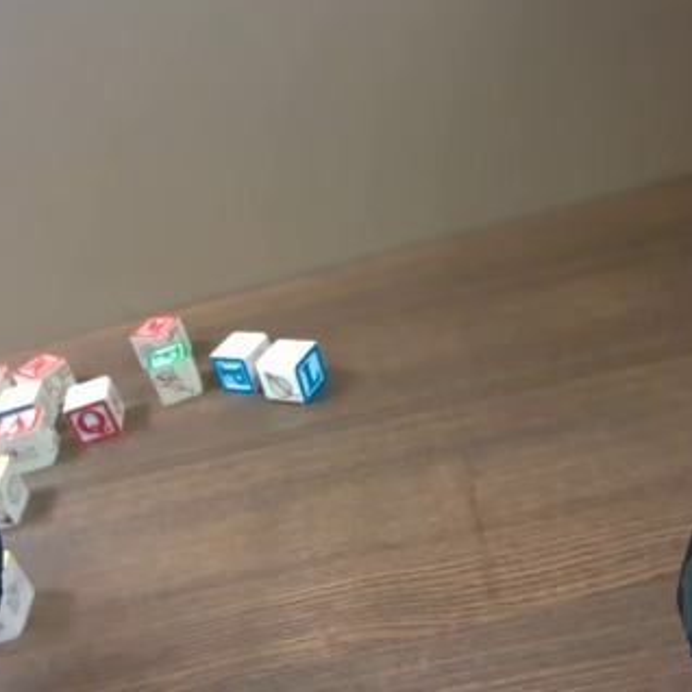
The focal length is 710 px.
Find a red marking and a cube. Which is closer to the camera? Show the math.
Red marking: at (46, 362), depth ≈ 53.3 cm
Cube: at (292, 368), depth ≈ 44.5 cm
Compare the depths: 44.5 < 53.3
Closer to the camera: cube
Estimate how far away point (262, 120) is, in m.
0.573
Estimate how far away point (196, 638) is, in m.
0.313
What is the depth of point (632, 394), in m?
0.385
